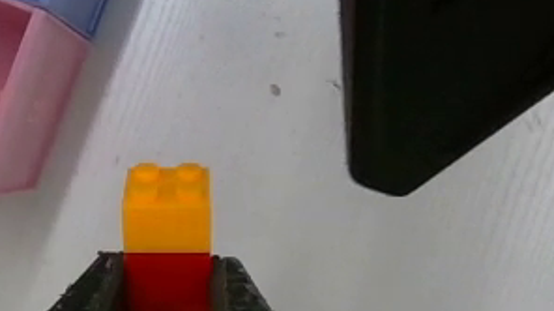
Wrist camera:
Measuring x from the photo's centre, increasing to the left, is the small red plastic brick at (167, 285)'s horizontal error positive or negative?
[A] negative
[B] positive
[B]

Which side should I shove the small orange plastic brick at (167, 201) from, right or left, so it slides out of the frame across the more distant side edge?
[A] right
[B] left
[B]

